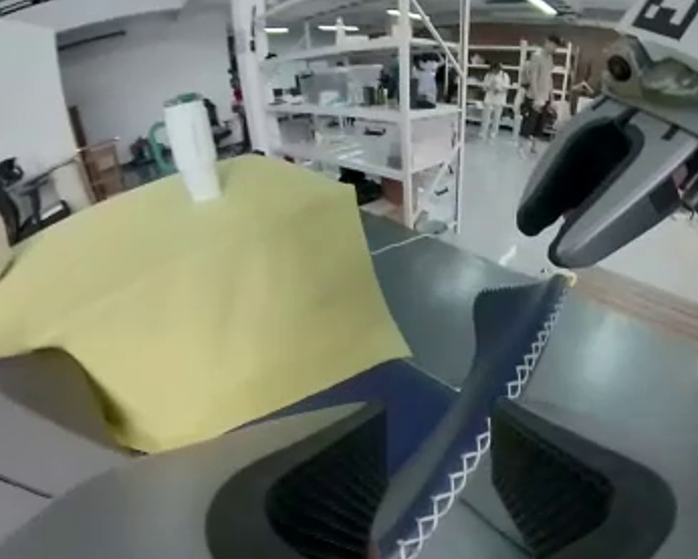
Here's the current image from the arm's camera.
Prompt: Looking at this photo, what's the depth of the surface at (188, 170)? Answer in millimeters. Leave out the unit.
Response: 671

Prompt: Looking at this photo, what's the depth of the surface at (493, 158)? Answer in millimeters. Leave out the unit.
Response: 4031

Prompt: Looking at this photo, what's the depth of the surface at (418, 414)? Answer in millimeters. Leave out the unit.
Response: 570

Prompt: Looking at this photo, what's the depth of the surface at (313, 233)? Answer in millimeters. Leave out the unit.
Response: 647

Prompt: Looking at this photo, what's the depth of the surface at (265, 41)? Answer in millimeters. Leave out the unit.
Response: 2560

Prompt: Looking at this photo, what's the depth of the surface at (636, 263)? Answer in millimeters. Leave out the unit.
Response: 1607

